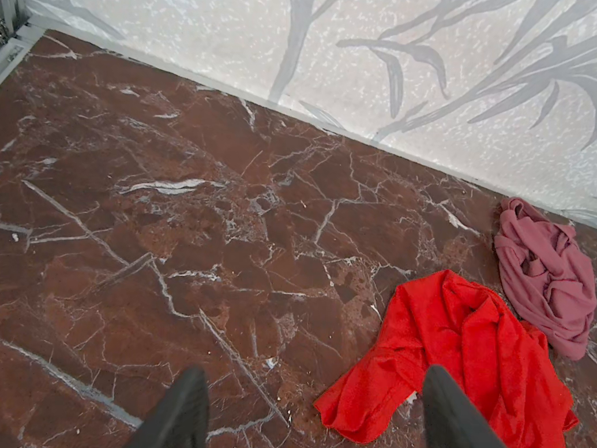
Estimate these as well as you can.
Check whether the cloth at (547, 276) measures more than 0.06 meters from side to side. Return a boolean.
True

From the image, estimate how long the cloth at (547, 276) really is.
0.246 meters.

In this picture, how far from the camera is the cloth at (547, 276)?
0.615 meters.

